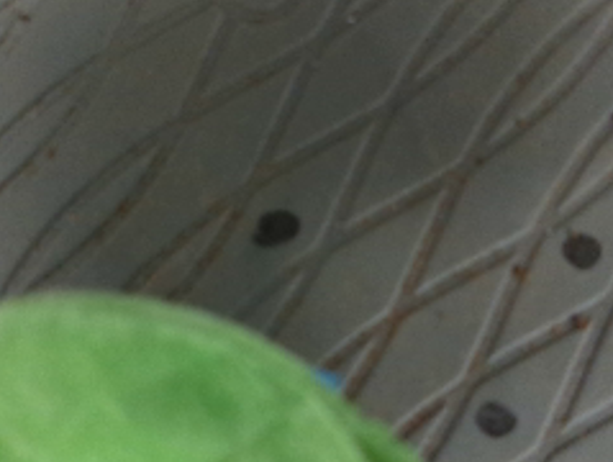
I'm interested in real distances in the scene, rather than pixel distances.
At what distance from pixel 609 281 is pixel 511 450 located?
0.020 metres

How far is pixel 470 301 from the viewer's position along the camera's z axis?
80 millimetres

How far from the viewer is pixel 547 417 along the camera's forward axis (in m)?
0.079

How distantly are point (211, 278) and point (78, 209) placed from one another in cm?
1.5

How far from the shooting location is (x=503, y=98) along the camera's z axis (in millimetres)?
81

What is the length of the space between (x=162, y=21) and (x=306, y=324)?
34mm

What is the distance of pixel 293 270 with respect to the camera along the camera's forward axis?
8.0 cm

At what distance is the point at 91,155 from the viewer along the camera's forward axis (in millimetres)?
80

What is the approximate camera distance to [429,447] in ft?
0.257

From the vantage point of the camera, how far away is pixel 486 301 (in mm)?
80

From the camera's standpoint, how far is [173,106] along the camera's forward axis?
0.081m

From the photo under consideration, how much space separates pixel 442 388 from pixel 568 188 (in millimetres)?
24

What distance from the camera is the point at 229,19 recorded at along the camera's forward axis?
0.267 ft

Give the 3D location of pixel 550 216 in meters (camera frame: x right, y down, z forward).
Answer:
(0.025, -0.001, 0.080)

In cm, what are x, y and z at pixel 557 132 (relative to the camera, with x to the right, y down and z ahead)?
(2.6, -1.0, 8.1)

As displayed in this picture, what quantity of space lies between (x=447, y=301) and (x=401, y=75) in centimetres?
2.4

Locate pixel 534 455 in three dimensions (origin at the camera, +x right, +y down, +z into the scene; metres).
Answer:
(0.023, 0.022, 0.078)

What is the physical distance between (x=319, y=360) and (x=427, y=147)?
0.96 inches
